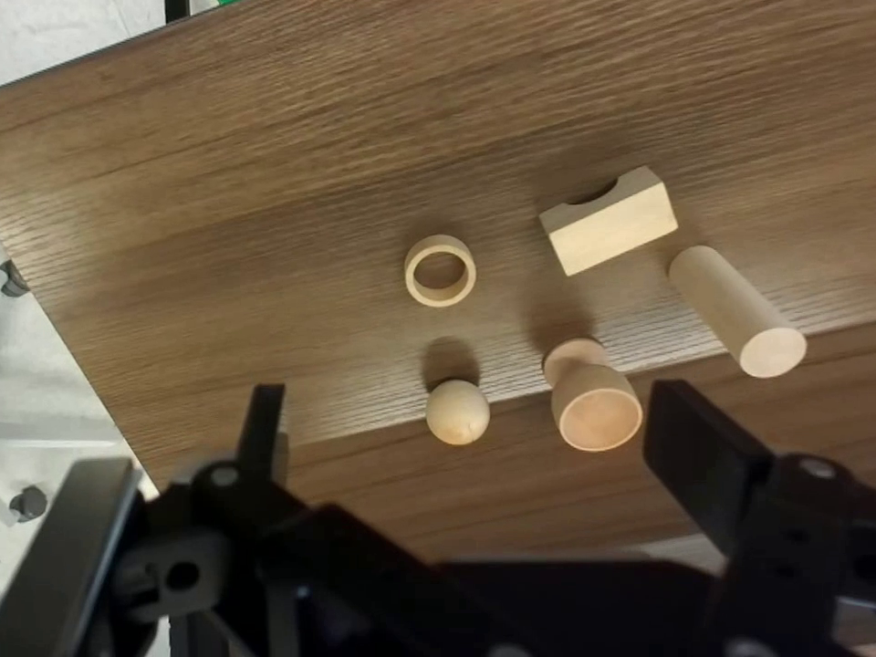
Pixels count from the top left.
From this photo, how wide is the arched block seen at (610, 222)? Measure in cm.
Answer: 3.3 cm.
In this image, is the upright cylinder peg seen at (737, 309) narrower than 1.9 cm?
Answer: Nope.
From the camera, how far is the upright cylinder peg seen at (737, 309)? Measure in cm.
Answer: 33.4 cm.
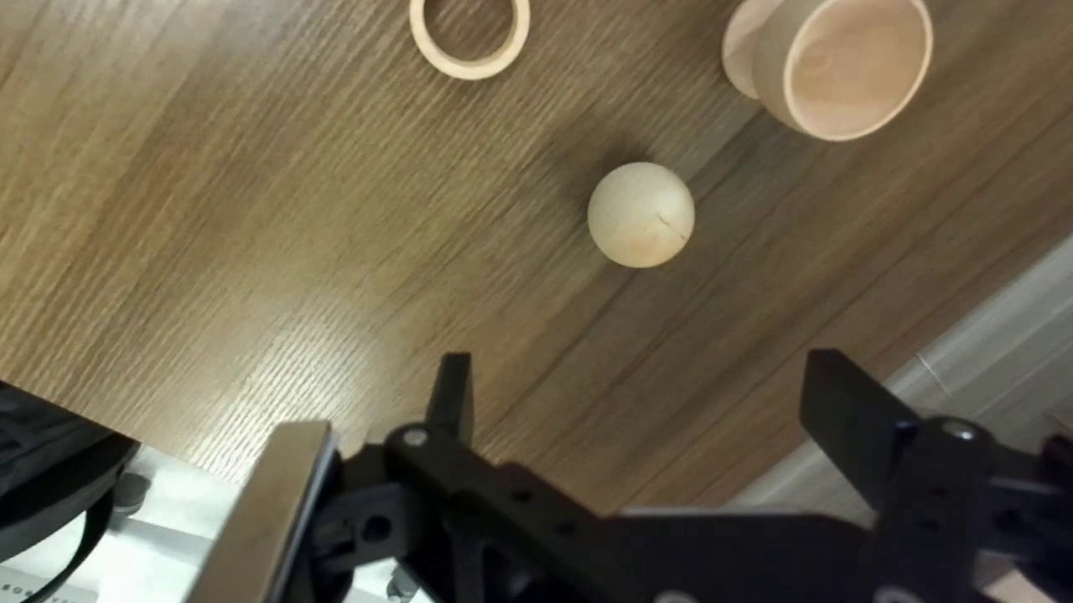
From this photo, how wide is the sphere seen at (641, 214)? Measure in cm.
Answer: 4.0 cm.
From the camera, how far is the sphere seen at (641, 214)? Measure in cm.
Answer: 22.8 cm.
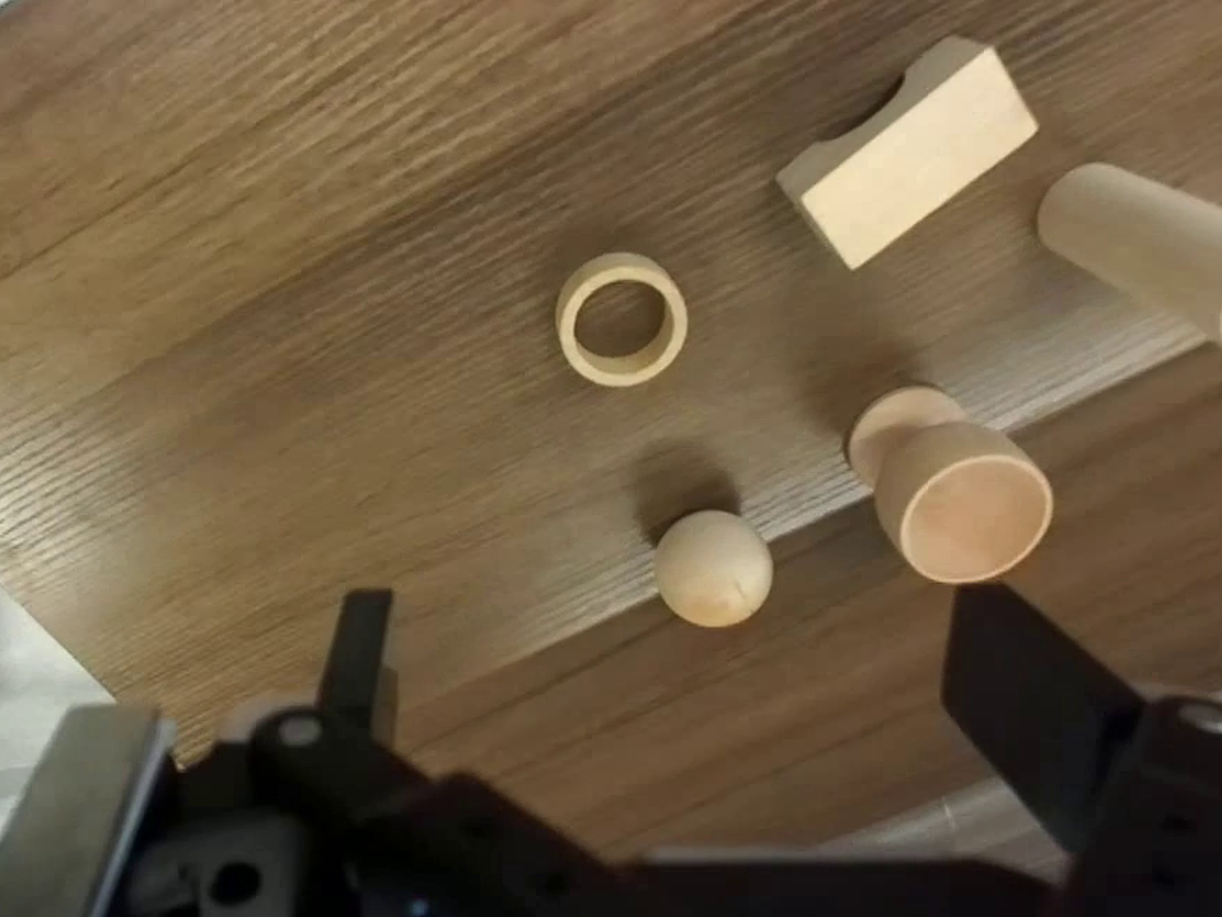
From the camera, how far is the wooden cup seen at (973, 506)? Measure in cm.
Answer: 32.7 cm.
